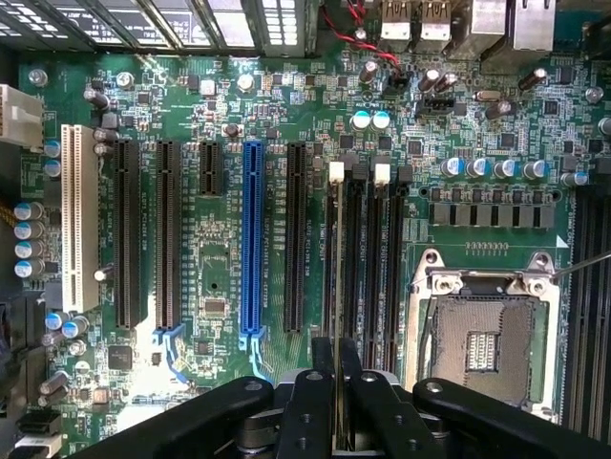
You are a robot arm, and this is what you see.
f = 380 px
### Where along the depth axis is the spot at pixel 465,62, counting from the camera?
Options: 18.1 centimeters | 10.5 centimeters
18.1 centimeters

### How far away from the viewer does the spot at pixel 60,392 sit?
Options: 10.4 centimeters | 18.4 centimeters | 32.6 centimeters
18.4 centimeters

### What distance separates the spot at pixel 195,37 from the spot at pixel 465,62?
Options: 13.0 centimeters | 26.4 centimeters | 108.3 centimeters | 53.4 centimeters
13.0 centimeters

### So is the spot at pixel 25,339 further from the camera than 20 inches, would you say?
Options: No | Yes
No

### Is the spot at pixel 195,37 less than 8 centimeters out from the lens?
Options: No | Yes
No

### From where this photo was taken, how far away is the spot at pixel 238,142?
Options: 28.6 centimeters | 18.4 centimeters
18.4 centimeters

